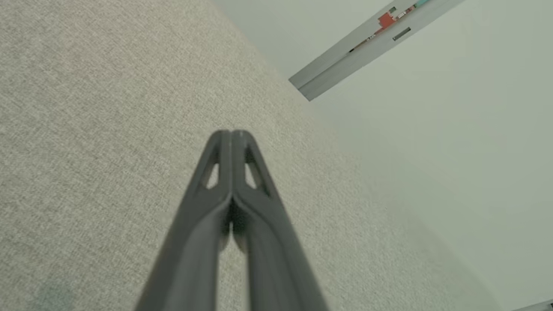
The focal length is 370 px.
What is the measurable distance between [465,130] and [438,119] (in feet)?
0.21

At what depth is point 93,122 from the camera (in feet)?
0.63

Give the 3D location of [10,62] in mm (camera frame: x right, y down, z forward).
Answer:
(-138, -48, 169)

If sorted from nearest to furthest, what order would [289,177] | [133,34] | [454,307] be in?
[133,34] < [289,177] < [454,307]

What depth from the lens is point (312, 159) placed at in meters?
0.38

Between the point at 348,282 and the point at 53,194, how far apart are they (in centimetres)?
23.6

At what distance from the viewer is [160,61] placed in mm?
264

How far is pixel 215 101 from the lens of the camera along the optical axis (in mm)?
292

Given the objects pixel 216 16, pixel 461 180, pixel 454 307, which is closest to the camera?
pixel 216 16

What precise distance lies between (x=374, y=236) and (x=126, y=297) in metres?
0.28

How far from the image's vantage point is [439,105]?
2.701 feet

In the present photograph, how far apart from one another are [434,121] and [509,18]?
9.53 inches

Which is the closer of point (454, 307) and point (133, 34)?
point (133, 34)

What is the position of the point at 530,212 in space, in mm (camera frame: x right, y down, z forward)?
(614, 135, 993)

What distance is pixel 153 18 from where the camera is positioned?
0.29 m

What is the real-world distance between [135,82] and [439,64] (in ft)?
2.27

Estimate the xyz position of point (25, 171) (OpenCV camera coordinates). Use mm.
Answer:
(-114, 8, 153)

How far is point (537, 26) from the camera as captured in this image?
709mm

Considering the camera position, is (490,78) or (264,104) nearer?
(264,104)

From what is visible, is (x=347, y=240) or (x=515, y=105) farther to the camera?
(x=515, y=105)

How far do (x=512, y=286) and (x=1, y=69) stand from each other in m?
1.36

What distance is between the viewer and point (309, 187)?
33.9 centimetres

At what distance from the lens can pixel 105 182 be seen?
182 mm
